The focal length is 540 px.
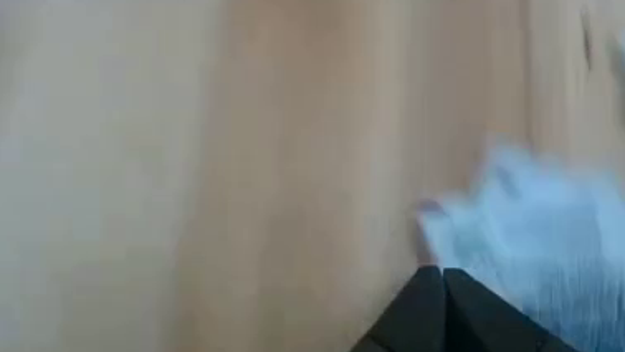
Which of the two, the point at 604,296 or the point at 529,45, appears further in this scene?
the point at 529,45

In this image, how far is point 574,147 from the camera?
12.6 cm

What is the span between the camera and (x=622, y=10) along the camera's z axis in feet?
0.453

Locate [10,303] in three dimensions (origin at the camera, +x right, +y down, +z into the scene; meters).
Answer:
(-0.060, 0.026, 0.116)

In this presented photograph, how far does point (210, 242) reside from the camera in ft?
0.392

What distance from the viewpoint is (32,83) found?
13.1cm

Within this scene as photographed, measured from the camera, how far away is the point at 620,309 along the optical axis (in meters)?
0.112

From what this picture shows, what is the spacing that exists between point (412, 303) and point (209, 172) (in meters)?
0.059

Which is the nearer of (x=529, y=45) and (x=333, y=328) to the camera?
(x=333, y=328)

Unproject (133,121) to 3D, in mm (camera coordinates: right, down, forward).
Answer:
(-40, -12, 128)

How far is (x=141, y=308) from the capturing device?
115 mm

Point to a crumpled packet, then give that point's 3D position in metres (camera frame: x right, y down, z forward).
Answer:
(571, 265), at (0.059, 0.020, 0.115)

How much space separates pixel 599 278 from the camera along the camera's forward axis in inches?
4.51

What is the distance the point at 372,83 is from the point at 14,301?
0.294 feet

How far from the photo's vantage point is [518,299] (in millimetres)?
112

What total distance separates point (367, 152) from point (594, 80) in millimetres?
64

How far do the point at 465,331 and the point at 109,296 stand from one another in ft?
0.244
